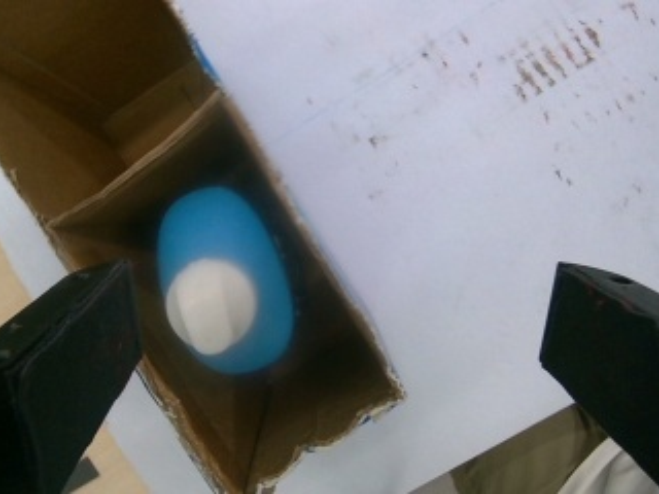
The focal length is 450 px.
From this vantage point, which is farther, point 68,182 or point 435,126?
point 435,126

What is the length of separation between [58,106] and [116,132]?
5.9cm

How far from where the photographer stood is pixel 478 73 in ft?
1.166

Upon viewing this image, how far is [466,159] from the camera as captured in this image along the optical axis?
359 mm

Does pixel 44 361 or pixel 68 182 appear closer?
pixel 44 361

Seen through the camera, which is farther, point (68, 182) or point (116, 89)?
point (116, 89)

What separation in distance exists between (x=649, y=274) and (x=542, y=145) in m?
0.131

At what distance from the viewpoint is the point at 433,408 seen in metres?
0.364

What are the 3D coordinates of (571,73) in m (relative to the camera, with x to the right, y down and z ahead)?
(0.185, -0.134, 0.357)

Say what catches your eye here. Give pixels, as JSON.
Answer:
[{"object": "blue white-capped plastic bottle", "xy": [223, 283]}]

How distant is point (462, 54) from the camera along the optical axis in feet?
1.162

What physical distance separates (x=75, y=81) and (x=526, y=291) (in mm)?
371

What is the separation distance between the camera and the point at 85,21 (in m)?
0.258

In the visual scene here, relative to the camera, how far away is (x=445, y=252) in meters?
0.363

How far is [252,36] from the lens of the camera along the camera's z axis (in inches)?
13.77

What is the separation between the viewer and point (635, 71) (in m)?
0.359

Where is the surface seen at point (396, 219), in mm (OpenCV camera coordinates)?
(52, -22, 361)

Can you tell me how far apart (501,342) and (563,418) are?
0.501 ft
